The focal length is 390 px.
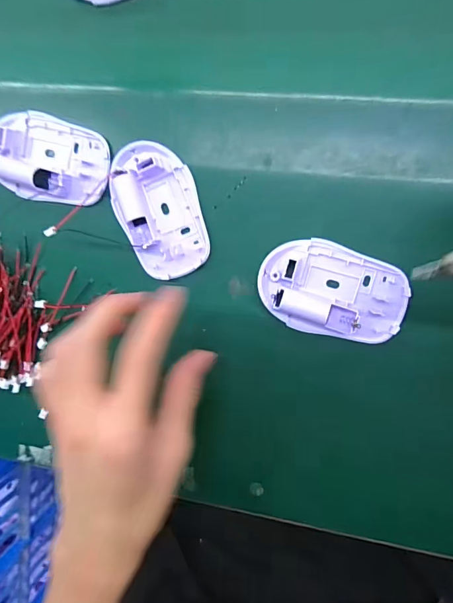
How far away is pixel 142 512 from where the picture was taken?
231 mm

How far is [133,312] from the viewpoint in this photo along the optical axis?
0.225 meters

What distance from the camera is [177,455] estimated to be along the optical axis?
242mm

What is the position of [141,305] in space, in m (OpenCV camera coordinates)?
(-0.049, 0.002, 0.228)

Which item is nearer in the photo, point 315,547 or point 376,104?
point 376,104

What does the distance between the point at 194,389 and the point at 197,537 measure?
19.6 centimetres

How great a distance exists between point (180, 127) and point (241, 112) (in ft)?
0.146

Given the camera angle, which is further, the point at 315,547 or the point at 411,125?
the point at 315,547

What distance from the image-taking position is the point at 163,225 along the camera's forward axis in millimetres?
286

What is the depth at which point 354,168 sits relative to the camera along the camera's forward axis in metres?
0.259

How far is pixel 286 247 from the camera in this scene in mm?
272

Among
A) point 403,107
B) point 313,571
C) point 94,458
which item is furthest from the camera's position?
point 313,571

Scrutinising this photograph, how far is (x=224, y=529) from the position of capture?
14.72 inches

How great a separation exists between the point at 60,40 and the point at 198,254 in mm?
211

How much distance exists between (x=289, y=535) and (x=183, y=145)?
0.343 meters

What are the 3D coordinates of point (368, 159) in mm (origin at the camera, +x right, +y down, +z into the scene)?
(94, -95, 257)

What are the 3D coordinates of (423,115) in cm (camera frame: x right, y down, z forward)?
(12.6, -11.9, 24.6)

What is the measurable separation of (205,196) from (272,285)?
7.9 cm

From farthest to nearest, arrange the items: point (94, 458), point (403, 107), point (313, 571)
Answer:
point (313, 571) > point (403, 107) > point (94, 458)

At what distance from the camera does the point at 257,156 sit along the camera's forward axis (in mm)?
268

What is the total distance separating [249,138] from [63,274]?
0.573 ft

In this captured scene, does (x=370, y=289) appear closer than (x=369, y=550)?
Yes

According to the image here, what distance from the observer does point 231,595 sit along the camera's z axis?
32.8cm
